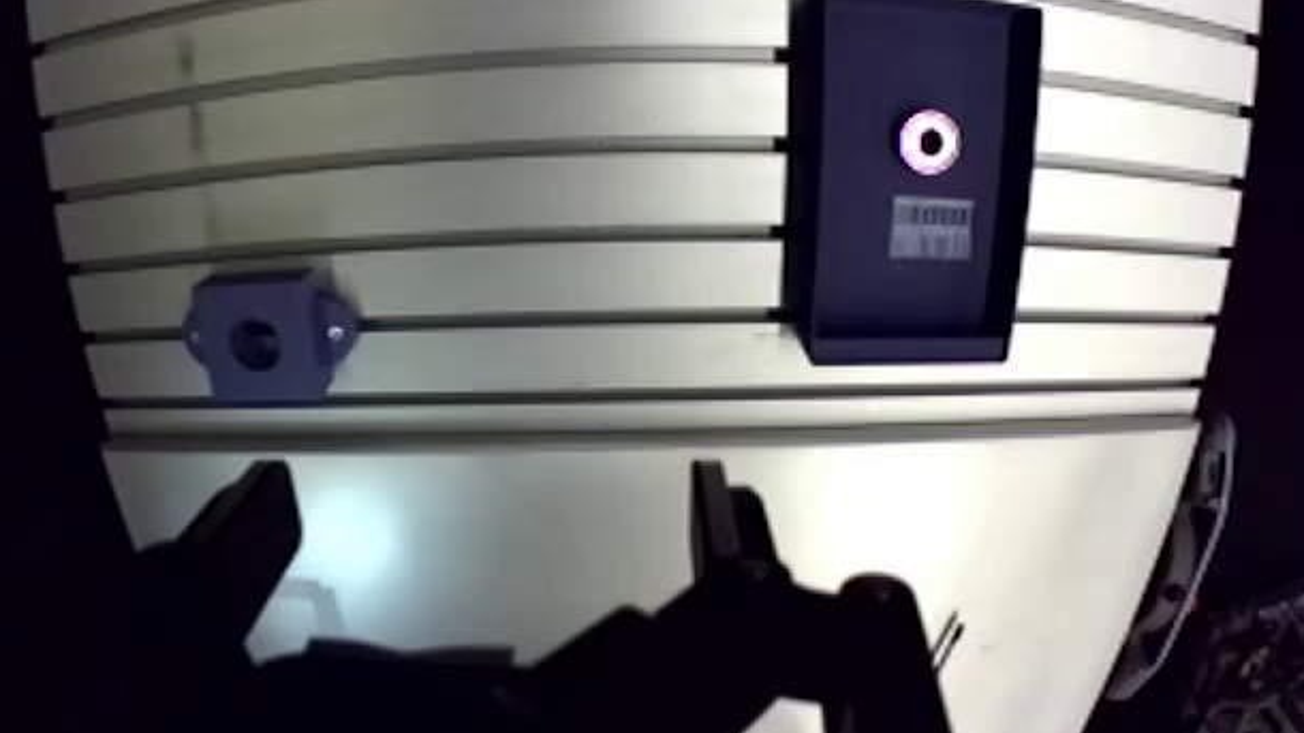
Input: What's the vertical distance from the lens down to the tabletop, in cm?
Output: It's 44.6 centimetres up.
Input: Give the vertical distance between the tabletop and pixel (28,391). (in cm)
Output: It's 6.3 centimetres up.
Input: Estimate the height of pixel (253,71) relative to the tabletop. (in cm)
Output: It's 0.0 centimetres up.
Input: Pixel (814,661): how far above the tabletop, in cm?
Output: It's 35.3 centimetres up.
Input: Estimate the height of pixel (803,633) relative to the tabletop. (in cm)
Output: It's 35.2 centimetres up.
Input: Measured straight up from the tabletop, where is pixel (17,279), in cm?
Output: It's 4.8 centimetres up.
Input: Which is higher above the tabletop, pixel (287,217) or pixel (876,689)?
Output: Pixel (876,689) is higher.
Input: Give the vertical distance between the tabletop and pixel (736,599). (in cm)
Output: It's 35.3 centimetres up.
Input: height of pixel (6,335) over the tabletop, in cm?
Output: It's 7.1 centimetres up.
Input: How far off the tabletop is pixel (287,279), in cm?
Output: Its height is 1.8 centimetres.
